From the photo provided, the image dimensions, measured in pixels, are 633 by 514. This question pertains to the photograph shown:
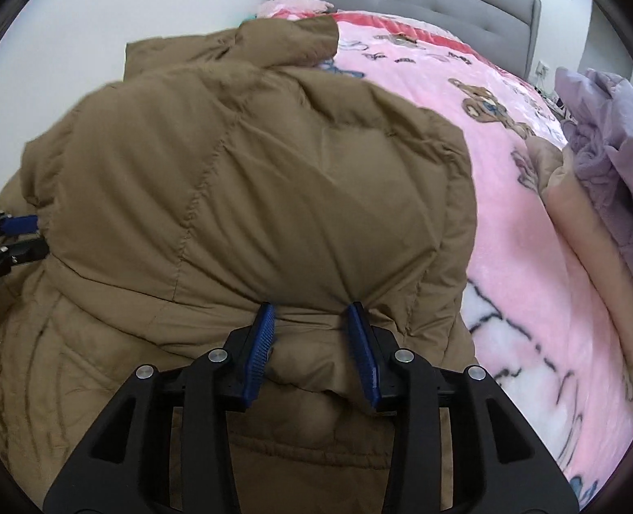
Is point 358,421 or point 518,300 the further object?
point 518,300

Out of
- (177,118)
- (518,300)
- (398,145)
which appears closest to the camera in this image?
(177,118)

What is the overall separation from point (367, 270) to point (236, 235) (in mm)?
54

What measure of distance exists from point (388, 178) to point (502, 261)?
0.135 m

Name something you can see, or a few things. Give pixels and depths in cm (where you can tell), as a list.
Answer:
- pink cartoon-print blanket [516,245]: 16.6 cm
- grey headboard [435,5]

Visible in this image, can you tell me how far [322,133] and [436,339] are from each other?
110mm

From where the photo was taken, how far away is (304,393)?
98 mm

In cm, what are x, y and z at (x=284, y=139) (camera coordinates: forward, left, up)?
(9.6, 1.3, 4.9)

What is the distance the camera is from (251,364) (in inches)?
2.76

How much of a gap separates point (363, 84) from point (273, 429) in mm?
180

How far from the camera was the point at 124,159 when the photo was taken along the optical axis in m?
0.084

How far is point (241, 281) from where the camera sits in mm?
101

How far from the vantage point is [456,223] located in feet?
0.354

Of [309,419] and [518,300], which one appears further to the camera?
[518,300]

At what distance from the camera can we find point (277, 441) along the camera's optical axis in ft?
0.289

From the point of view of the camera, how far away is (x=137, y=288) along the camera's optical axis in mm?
96

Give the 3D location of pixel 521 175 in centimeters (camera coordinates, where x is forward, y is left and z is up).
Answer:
(21.5, -24.9, 9.6)

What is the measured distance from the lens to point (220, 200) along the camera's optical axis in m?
0.096
